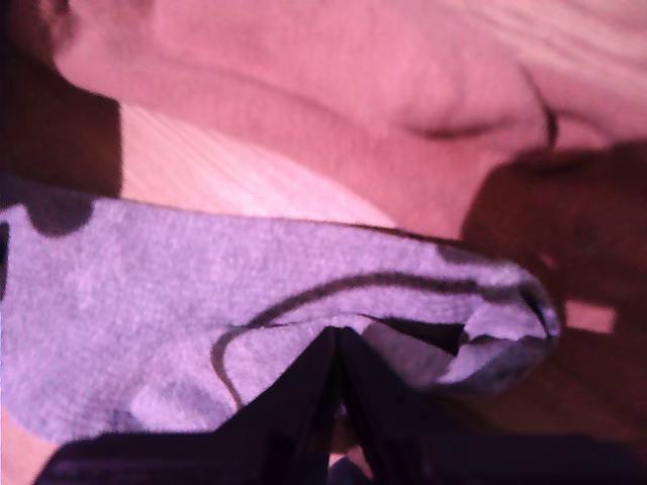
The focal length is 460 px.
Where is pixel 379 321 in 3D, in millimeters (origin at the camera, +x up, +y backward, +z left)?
(-22, -130, -14)

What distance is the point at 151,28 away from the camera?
0.151 metres

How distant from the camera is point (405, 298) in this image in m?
0.128

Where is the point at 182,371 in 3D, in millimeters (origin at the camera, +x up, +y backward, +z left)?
(-41, -147, 47)

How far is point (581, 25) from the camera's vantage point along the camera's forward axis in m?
0.122

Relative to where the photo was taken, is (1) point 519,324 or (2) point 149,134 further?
(2) point 149,134

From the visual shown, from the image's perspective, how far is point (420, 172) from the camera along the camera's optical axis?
0.428 ft

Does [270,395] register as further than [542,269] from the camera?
No

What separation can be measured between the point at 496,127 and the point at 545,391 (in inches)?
2.81

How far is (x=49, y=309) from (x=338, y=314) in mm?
104

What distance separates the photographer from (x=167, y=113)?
0.153 meters

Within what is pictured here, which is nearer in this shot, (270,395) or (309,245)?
(270,395)

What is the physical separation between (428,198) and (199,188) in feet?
0.240

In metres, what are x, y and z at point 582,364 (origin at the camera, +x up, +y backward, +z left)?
(-0.031, -0.120, -0.066)

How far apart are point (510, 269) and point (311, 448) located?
0.068 m

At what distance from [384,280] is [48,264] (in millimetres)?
118

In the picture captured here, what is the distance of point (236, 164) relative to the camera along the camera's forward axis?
0.481 feet

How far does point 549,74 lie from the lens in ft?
0.404

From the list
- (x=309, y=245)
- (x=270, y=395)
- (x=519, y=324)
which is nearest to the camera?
(x=270, y=395)

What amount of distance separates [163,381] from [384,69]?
11.7 centimetres

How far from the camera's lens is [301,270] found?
0.452 feet

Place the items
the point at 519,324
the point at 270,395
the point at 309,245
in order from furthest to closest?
the point at 309,245 > the point at 519,324 > the point at 270,395

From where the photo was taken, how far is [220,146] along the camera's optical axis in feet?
0.487
